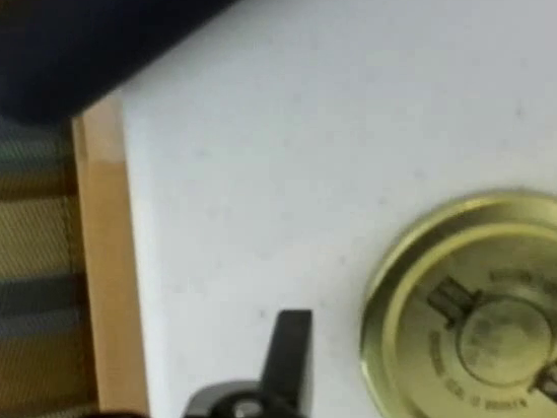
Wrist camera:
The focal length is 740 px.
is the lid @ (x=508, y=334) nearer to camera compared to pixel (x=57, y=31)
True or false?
false
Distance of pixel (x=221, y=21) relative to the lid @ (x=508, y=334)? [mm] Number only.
95
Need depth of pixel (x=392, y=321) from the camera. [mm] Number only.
170
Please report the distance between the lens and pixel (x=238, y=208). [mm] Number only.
175
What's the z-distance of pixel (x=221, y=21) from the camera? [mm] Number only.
166
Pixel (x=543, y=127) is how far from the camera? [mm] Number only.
160
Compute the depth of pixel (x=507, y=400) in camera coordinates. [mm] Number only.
170
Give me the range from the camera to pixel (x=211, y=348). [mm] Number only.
185
